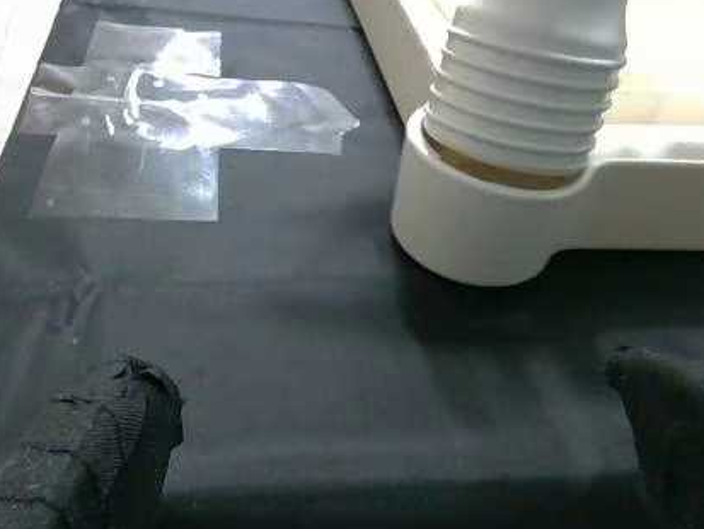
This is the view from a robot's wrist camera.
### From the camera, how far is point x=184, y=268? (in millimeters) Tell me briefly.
Close to 185 millimetres.

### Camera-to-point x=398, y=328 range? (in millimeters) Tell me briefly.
Close to 178 millimetres.

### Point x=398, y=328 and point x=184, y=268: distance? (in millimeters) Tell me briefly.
That's roughly 59 millimetres.

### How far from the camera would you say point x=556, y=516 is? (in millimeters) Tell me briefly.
Depth: 152 millimetres.

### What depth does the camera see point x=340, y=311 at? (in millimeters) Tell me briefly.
Close to 178 millimetres.

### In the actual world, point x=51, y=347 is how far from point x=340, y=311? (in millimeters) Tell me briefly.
I'd say 70 millimetres.

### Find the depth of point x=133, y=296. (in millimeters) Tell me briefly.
I'd estimate 175 millimetres.

